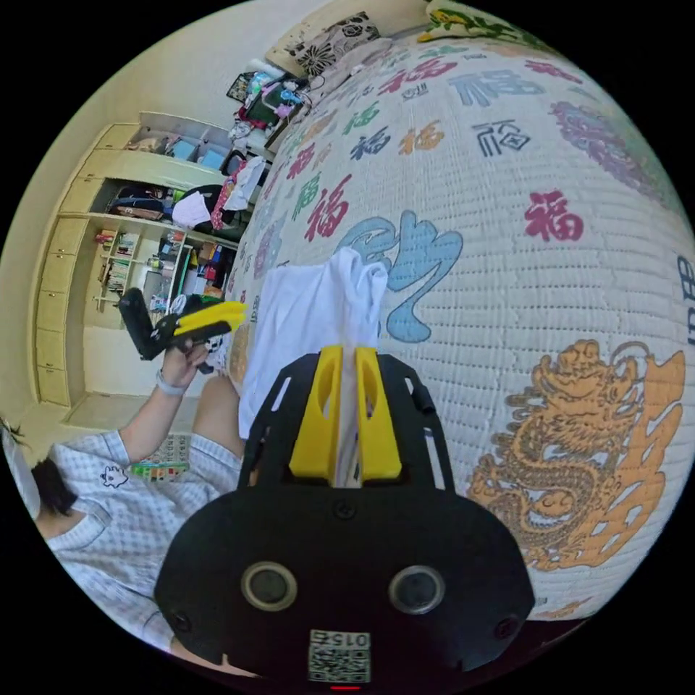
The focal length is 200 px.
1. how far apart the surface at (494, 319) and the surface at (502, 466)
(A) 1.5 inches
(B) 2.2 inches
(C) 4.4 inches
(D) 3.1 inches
C
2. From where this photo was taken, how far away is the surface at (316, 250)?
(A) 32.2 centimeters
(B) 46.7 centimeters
A
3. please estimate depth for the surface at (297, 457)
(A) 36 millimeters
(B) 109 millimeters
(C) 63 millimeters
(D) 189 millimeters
C
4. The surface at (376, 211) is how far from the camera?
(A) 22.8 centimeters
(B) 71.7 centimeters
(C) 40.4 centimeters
A
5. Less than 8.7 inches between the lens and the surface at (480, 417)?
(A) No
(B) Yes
B
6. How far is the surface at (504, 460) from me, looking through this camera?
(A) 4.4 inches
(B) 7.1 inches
A
